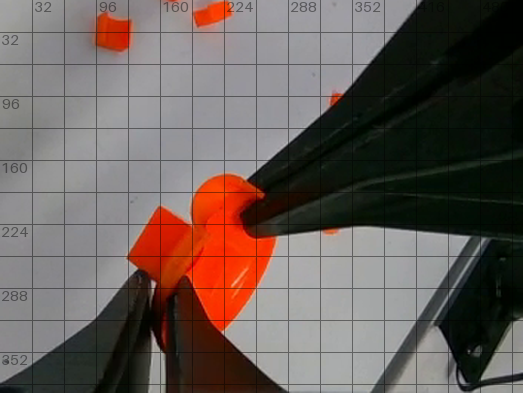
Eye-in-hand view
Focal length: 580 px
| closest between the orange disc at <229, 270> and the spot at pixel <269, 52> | The orange disc at <229, 270> |
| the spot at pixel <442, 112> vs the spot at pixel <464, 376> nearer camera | The spot at pixel <442, 112> |
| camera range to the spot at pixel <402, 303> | 47.4 centimeters |
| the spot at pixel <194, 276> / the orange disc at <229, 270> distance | 1.1 centimeters |
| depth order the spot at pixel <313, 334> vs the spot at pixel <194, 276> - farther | The spot at pixel <313, 334> |
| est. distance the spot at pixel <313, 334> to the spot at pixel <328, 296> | 3.0 centimeters |
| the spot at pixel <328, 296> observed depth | 41.5 centimeters |
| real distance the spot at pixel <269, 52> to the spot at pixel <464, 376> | 32.4 centimeters |
